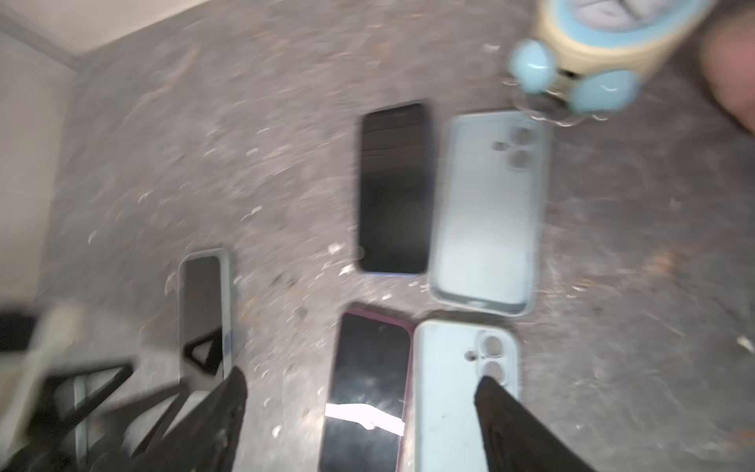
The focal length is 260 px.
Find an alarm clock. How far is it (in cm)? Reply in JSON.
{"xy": [599, 46], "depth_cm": 16.0}
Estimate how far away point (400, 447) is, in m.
0.218
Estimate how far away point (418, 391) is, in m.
0.220
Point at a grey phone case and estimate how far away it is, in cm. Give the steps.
Pixel: (491, 187)
Opposite edges: (477, 310), (500, 111)
Apparent span = sqrt((500 - 477)**2 + (310 - 111)**2) = 200 px
Actual span ~ 15.7 cm
Depth = focal length * actual span / apparent span = 260 * 15.7 / 200 = 20.4 cm
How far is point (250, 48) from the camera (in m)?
0.347
